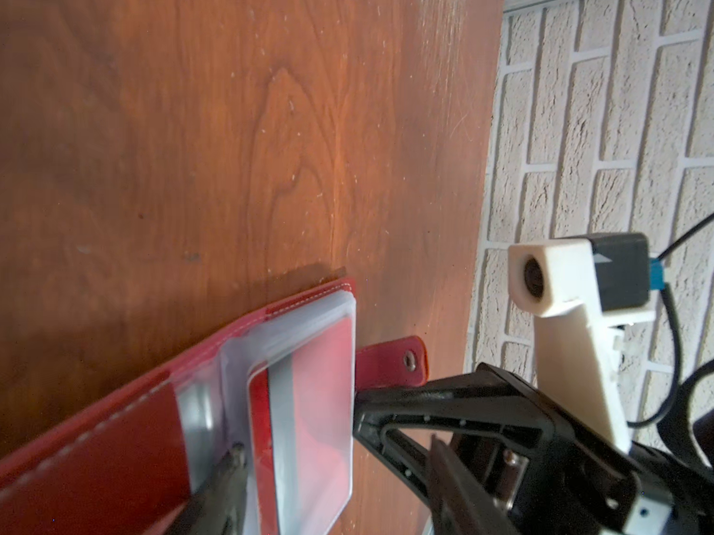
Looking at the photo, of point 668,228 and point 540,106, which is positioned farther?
point 540,106

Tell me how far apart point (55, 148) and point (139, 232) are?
0.068ft

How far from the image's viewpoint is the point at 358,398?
0.150 metres

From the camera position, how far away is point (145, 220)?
2.89 inches

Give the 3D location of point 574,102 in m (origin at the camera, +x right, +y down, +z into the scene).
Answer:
(0.329, -0.234, 0.510)

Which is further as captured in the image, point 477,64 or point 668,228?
point 668,228

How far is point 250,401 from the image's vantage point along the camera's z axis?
88mm

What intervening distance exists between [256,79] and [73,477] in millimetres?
103

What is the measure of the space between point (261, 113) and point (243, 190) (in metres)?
0.024

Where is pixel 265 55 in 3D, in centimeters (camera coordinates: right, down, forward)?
(-2.9, -6.3, 10.1)

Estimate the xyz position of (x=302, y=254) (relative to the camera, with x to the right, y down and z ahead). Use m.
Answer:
(-0.023, -0.005, 0.129)

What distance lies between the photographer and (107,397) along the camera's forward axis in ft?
0.223

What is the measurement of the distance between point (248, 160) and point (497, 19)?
51.6cm

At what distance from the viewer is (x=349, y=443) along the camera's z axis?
0.469 feet

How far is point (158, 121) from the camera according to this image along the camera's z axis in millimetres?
74

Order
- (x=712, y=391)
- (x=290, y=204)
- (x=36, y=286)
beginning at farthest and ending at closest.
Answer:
(x=712, y=391), (x=290, y=204), (x=36, y=286)

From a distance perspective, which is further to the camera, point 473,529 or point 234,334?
point 234,334

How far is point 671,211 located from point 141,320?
0.628 m

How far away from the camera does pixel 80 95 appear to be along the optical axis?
0.061 metres

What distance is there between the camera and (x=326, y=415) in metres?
0.123

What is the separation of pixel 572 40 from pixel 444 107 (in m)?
0.385

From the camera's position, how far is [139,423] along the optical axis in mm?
68

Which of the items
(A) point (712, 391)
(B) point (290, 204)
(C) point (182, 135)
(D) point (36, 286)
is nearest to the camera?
(D) point (36, 286)
